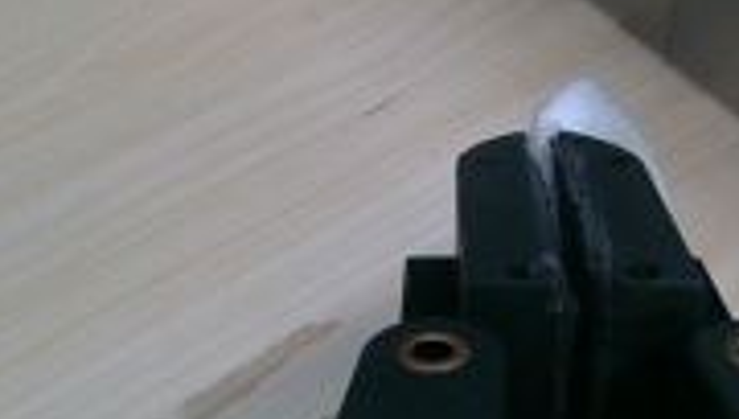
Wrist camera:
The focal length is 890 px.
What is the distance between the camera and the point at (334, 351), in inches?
9.7 in or so.
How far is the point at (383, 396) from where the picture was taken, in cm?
It's about 6.8 cm away.
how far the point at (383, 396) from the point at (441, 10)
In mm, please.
Roughly 263 mm.
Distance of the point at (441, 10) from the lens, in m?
0.316 m from the camera.
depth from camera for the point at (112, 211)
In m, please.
That's 0.280 m.
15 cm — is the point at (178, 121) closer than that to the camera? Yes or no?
no
